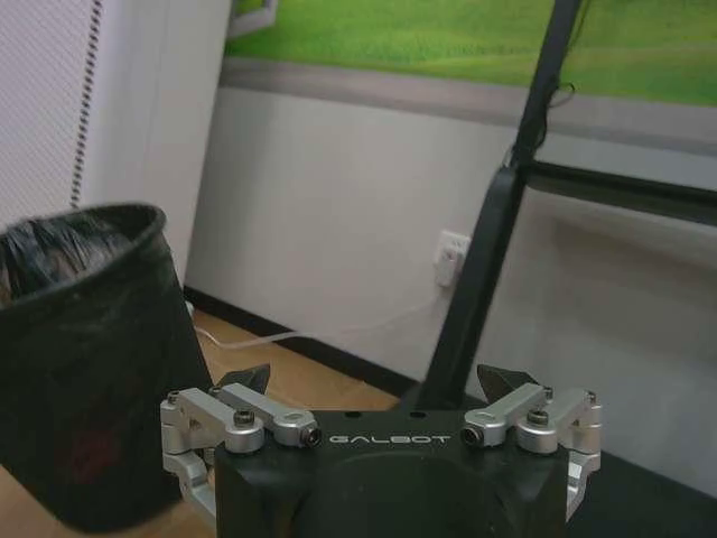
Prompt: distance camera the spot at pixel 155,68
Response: Estimated at 825 mm.

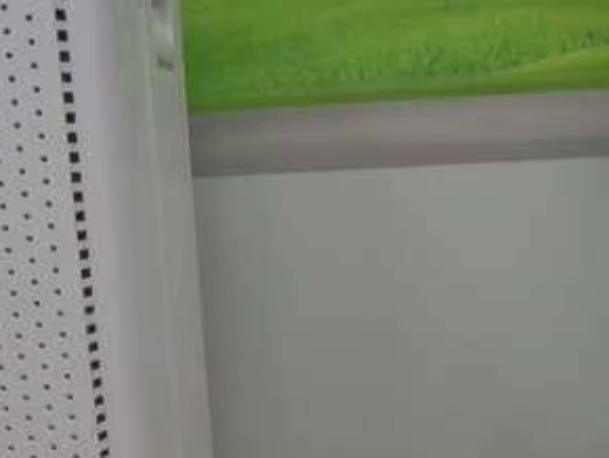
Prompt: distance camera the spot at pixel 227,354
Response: Estimated at 1154 mm.

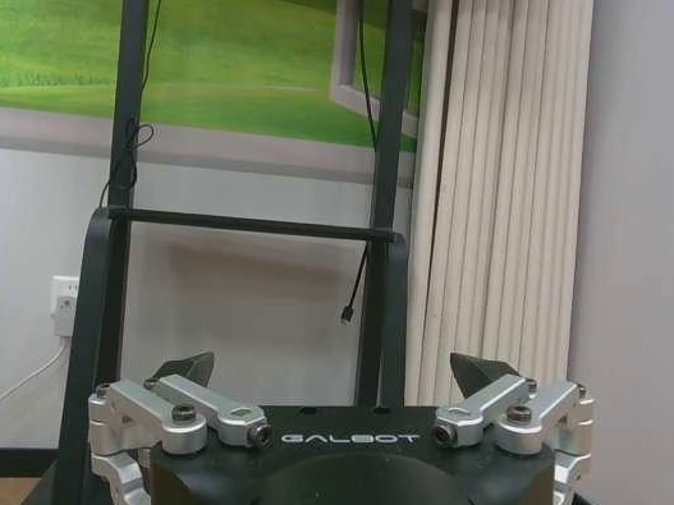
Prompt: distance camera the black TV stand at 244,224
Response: Estimated at 808 mm.

